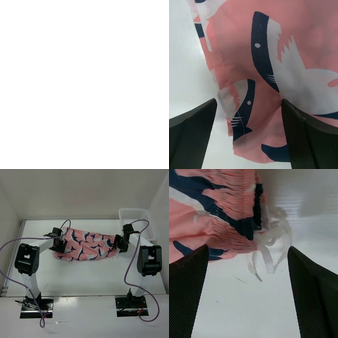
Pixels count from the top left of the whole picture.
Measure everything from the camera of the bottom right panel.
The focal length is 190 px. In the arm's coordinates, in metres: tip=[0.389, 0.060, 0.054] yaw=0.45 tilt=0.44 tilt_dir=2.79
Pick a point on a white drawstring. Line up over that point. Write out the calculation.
White drawstring: at (268, 256)
Where the gripper would land: (249, 247)
Error right in the image ≈ 0.006 m
Error up in the image ≈ -0.038 m
Image right, in the arm's axes = (cos(yaw), sin(yaw)) = (cos(0.45), sin(0.45)) = (0.900, 0.435)
Image up, in the arm's axes = (-sin(yaw), cos(yaw)) = (-0.435, 0.900)
Move = error right × image right + error up × image up = 0.006 × (0.900, 0.435) + (-0.038) × (-0.435, 0.900) = (0.022, -0.032) m
Goal = tip + move = (0.389, 0.060) + (0.022, -0.032) = (0.411, 0.028) m
Length of the move = √(0.022² + (-0.032)²) = 0.039 m
Lined up already (within 0.02 m)? 0.039 ≥ 0.02, so no
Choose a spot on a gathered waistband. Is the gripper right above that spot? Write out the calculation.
Gathered waistband: at (231, 192)
Where the gripper would land: (249, 247)
Error right in the image ≈ -0.010 m
Error up in the image ≈ 0.047 m
Image right, in the arm's axes = (cos(yaw), sin(yaw)) = (cos(0.45), sin(0.45)) = (0.900, 0.435)
Image up, in the arm's axes = (-sin(yaw), cos(yaw)) = (-0.435, 0.900)
Move = error right × image right + error up × image up = -0.010 × (0.900, 0.435) + 0.047 × (-0.435, 0.900) = (-0.029, 0.038) m
Goal = tip + move = (0.389, 0.060) + (-0.029, 0.038) = (0.360, 0.098) m
Length of the move = √((-0.029)² + 0.038²) = 0.048 m
Lined up (within 0.02 m)? 0.048 ≥ 0.02, so no
